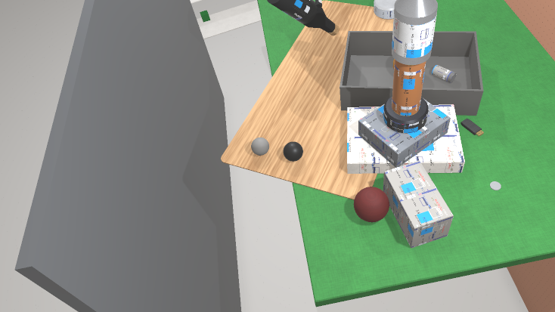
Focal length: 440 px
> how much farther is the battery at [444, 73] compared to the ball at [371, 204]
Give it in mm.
220 mm.
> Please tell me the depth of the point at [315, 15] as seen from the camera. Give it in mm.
1054 mm.
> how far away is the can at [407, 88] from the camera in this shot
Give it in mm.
770 mm.
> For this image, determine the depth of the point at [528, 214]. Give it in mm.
795 mm.
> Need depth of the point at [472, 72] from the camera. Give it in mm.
997 mm.
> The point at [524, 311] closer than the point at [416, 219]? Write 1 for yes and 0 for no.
0
